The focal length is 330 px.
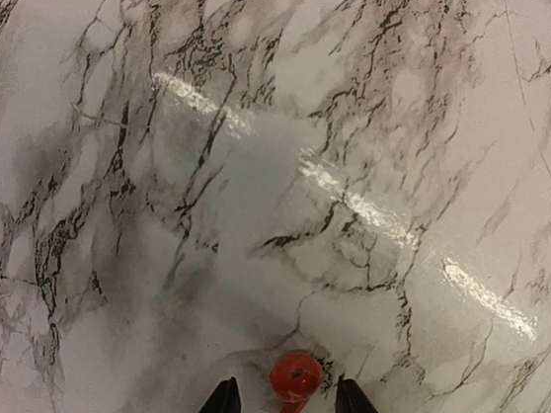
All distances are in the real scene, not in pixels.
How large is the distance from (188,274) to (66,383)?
78mm

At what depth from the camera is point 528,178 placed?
3.82 inches

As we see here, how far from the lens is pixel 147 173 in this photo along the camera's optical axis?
0.095 meters

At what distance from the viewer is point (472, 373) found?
107 mm

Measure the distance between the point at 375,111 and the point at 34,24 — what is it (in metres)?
0.122

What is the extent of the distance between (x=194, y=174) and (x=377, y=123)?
0.184ft

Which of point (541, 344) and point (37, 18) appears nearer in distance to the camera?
point (37, 18)

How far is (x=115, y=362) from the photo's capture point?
0.103m

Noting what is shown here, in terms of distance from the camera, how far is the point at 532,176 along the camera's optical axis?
97 mm

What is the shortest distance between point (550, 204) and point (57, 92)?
182 mm

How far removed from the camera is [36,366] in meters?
0.103

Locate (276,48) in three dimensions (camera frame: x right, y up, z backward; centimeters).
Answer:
(0.0, 4.6, -9.1)

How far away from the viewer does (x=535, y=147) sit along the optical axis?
9.6 centimetres

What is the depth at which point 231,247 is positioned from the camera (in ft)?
0.322

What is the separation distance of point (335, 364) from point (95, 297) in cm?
8.5

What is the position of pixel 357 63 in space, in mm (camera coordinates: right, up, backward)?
(24, 43, -92)

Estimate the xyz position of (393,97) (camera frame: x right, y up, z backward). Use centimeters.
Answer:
(3.5, 3.3, -9.3)

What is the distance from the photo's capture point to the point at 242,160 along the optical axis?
95 mm
